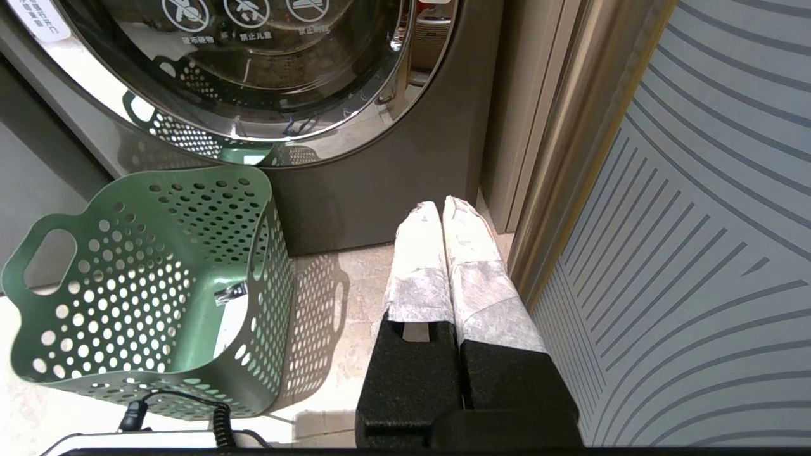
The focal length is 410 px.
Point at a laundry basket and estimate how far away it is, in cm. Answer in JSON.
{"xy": [175, 232], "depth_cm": 80.3}
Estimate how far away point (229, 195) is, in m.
0.740
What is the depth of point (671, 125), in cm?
23.2
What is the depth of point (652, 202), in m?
0.257
